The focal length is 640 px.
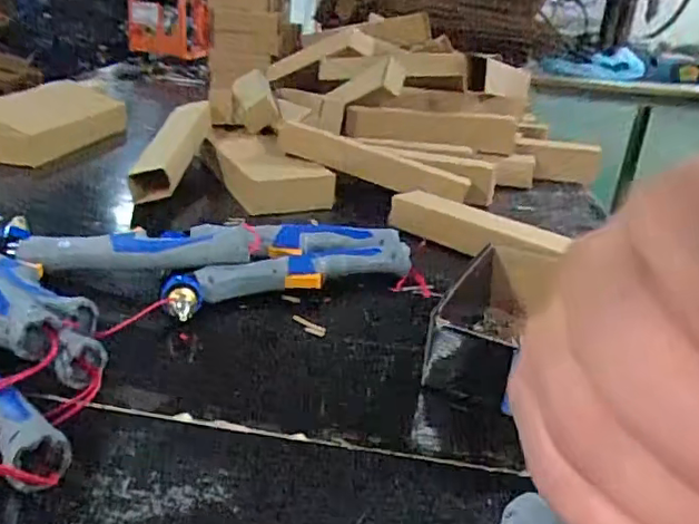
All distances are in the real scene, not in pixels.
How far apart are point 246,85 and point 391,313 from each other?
80.3 cm

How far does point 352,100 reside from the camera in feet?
3.598

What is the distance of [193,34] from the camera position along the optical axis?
241.9 cm

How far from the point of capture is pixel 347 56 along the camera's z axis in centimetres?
128.2

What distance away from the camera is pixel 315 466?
420 mm

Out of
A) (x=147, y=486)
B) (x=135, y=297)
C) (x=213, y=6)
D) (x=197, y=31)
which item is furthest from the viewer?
(x=197, y=31)

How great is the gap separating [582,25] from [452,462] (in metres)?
1.789

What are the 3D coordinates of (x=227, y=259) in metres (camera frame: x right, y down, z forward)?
(-0.119, -0.003, 0.620)

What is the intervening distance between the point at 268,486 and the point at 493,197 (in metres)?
0.653

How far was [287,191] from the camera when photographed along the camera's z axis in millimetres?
869

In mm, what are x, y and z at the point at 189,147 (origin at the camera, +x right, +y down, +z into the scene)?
(-258, -185, 1021)

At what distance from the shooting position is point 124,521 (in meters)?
0.359

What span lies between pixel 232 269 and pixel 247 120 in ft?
1.679

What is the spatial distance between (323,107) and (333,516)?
2.684 feet

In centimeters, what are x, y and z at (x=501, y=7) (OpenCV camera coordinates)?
(39.1, -66.0, 170.9)

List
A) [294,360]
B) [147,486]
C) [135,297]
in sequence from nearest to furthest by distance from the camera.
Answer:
[147,486] < [294,360] < [135,297]

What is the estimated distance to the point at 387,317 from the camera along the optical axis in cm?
61.6

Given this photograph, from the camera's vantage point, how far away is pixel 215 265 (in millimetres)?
603

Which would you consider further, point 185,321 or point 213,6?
point 213,6

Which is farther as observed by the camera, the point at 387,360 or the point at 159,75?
the point at 159,75

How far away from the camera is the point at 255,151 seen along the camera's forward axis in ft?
3.198

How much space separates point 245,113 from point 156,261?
52.8cm

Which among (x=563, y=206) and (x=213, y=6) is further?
(x=213, y=6)
